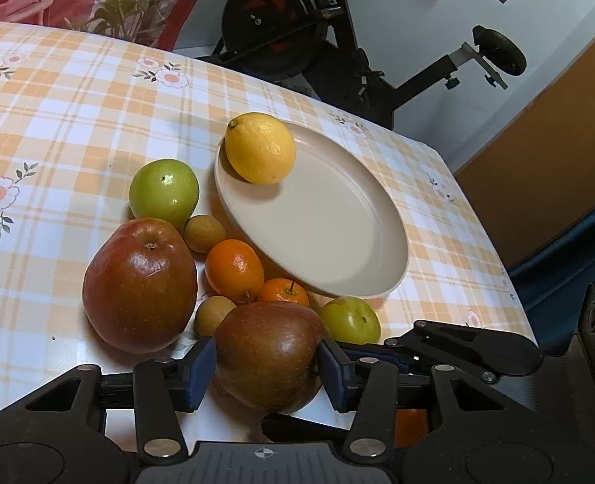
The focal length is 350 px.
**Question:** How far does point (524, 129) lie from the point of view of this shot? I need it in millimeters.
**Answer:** Close to 715 mm.

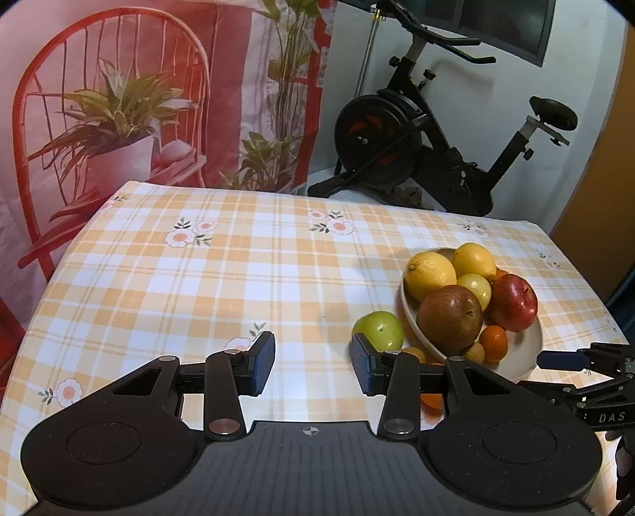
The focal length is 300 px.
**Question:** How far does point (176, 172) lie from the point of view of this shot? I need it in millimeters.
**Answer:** Close to 549 mm.

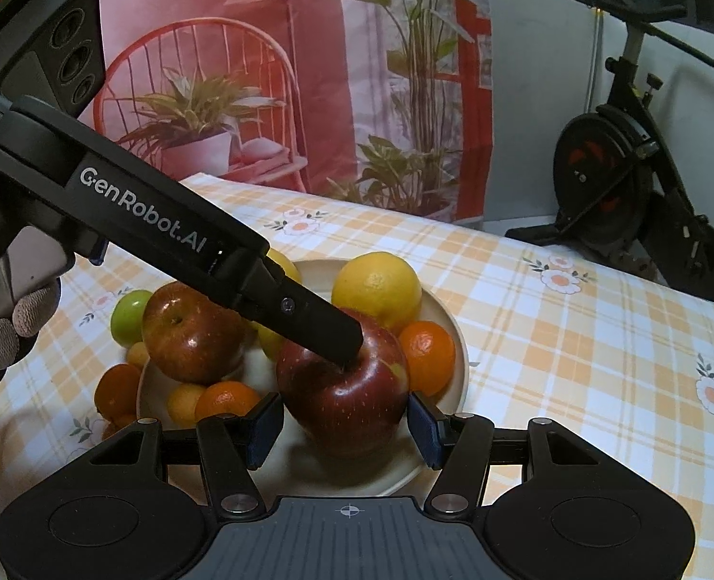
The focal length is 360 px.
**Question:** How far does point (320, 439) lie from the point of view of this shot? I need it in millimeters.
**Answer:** Close to 128 mm.

